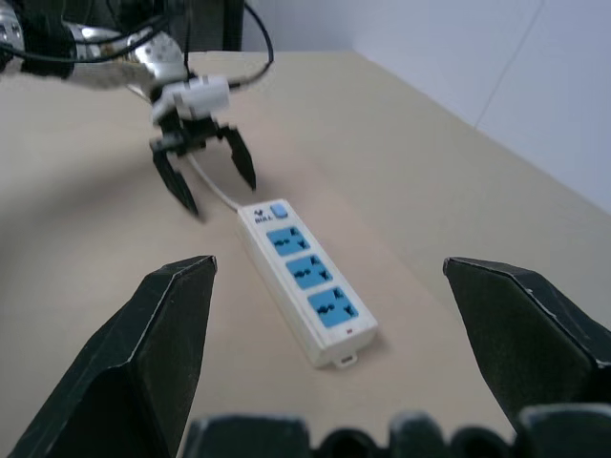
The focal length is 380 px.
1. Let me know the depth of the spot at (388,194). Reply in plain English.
Looking through the camera, the spot at (388,194) is about 20.8 inches away.
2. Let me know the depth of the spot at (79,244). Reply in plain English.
Looking through the camera, the spot at (79,244) is about 14.1 inches away.
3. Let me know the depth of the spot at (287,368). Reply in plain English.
Looking through the camera, the spot at (287,368) is about 12.0 inches away.
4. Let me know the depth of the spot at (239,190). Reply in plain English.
Looking through the camera, the spot at (239,190) is about 18.4 inches away.
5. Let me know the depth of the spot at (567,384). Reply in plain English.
Looking through the camera, the spot at (567,384) is about 2.4 inches away.
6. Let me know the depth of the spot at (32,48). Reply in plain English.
Looking through the camera, the spot at (32,48) is about 13.0 inches away.
